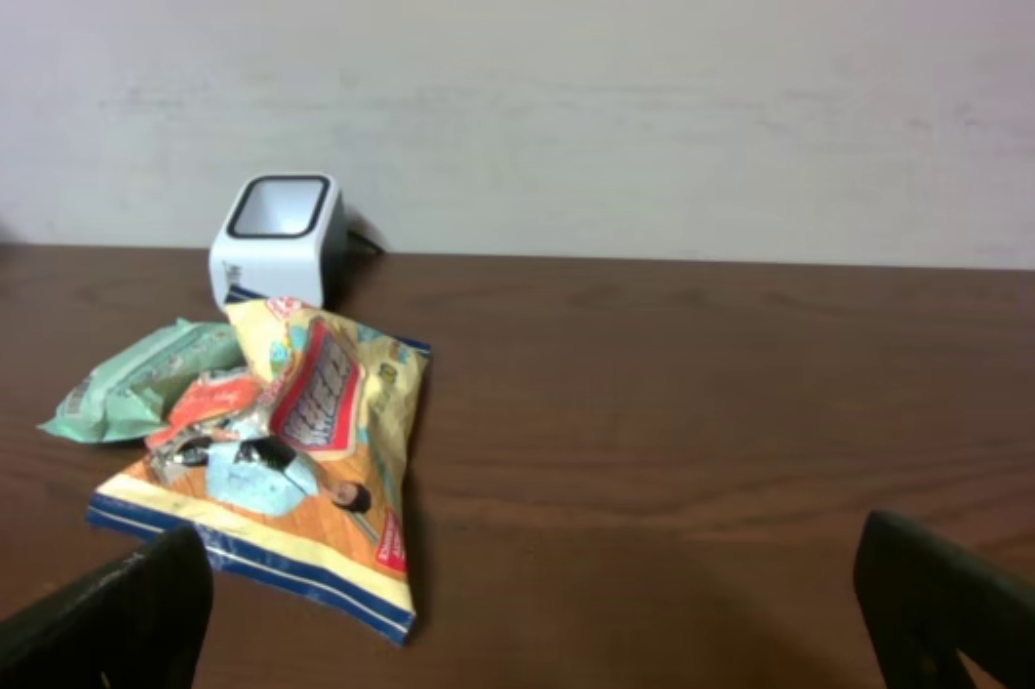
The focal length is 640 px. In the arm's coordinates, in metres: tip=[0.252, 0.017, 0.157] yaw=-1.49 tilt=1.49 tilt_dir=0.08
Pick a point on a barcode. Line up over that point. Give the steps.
Barcode: pixel (82, 389)
Going straight down, the gripper lands: below the image
Error right in the image ≈ -0.254 m
Error up in the image ≈ 0.234 m
Image right, in the arm's axes = (cos(yaw), sin(yaw)) = (cos(-1.49), sin(-1.49)) = (0.081, -0.997)
Image up, in the arm's axes = (-sin(yaw), cos(yaw)) = (0.997, 0.081)
Move = error right × image right + error up × image up = -0.254 × (0.081, -0.997) + 0.234 × (0.997, 0.081) = (0.213, 0.272) m
New position = tip + move = (0.252, 0.017) + (0.213, 0.272) = (0.465, 0.289) m
Distance to move = √(0.213² + 0.272²) = 0.345 m
Lined up before the move (within 0.02 m)? 0.345 ≥ 0.02, so no
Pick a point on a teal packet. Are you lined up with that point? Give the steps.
Teal packet: pixel (118, 406)
Going straight down, the gripper lands: below the image
Error right in the image ≈ -0.227 m
Error up in the image ≈ 0.222 m
Image right, in the arm's axes = (cos(yaw), sin(yaw)) = (cos(-1.49), sin(-1.49)) = (0.081, -0.997)
Image up, in the arm's axes = (-sin(yaw), cos(yaw)) = (0.997, 0.081)
Move = error right × image right + error up × image up = -0.227 × (0.081, -0.997) + 0.222 × (0.997, 0.081) = (0.203, 0.244) m
New position = tip + move = (0.252, 0.017) + (0.203, 0.244) = (0.455, 0.261) m
Distance to move = √(0.203² + 0.244²) = 0.317 m
Lined up (within 0.02 m)? 0.317 ≥ 0.02, so no
